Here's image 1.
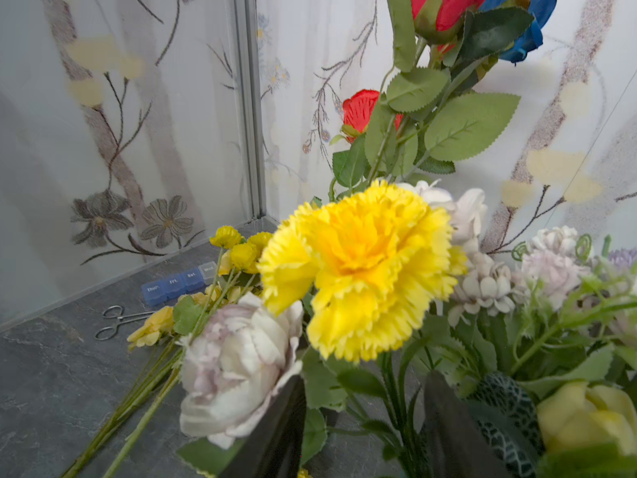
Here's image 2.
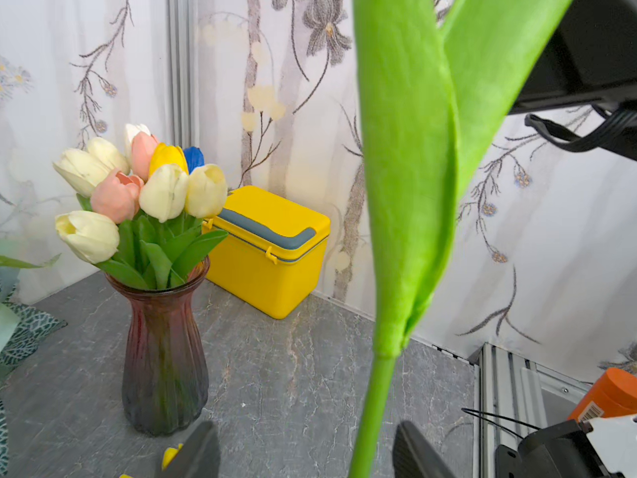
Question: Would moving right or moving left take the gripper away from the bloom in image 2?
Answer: Right

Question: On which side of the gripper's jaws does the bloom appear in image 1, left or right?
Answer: Left

